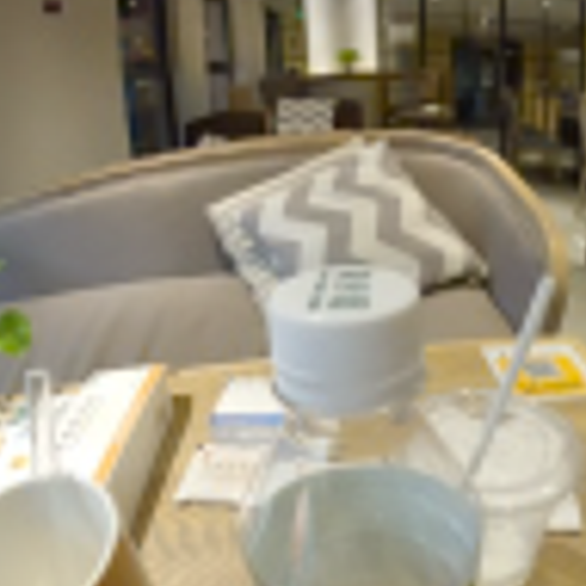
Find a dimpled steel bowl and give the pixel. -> I don't see the dimpled steel bowl anywhere in the frame.
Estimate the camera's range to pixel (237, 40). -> 571 centimetres
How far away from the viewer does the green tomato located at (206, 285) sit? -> I don't see any green tomato in this image.
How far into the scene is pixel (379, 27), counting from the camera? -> 469 centimetres
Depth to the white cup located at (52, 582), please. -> 21 centimetres
